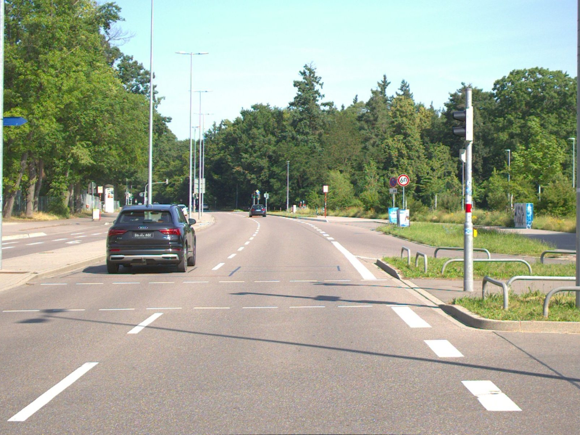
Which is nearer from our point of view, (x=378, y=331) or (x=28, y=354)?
(x=28, y=354)

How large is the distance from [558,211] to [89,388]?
63028 mm

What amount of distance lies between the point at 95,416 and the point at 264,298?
1133 centimetres

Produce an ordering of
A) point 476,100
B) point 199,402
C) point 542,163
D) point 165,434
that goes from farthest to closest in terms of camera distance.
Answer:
1. point 542,163
2. point 476,100
3. point 199,402
4. point 165,434

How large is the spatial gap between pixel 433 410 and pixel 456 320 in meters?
6.77

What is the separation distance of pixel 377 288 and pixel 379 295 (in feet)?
5.19

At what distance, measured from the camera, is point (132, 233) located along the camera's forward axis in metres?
27.2

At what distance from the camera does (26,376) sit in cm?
1100

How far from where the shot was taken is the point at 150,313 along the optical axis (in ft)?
57.1

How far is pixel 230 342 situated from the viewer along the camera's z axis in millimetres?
13544

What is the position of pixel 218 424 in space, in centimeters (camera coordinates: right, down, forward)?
(-50, 142, 861)

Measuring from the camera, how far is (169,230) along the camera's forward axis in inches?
1070

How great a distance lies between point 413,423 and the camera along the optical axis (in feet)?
28.3

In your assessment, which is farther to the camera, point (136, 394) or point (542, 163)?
point (542, 163)

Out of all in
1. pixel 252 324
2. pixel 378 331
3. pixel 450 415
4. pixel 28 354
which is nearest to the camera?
pixel 450 415

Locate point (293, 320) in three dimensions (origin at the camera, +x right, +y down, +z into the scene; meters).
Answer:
(0.04, 1.33, 16.15)

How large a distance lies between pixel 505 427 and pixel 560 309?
302 inches

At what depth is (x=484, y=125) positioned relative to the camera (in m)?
21.1

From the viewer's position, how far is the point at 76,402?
373 inches

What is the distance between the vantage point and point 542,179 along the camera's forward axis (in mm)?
73494

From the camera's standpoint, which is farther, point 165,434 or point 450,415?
point 450,415

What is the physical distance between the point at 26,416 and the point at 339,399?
2317 mm

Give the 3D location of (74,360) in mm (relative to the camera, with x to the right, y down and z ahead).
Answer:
(-2082, 1367, 12015)
